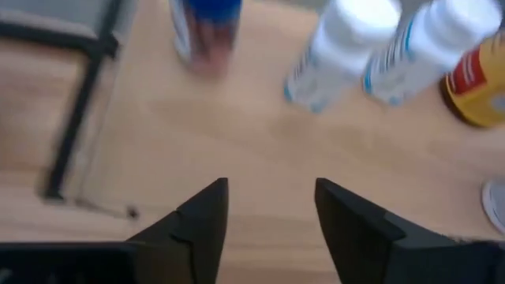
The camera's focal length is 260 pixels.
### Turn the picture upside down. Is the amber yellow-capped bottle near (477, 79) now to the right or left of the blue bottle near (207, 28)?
Left.

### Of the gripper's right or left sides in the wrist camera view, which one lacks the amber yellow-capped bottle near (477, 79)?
Left.

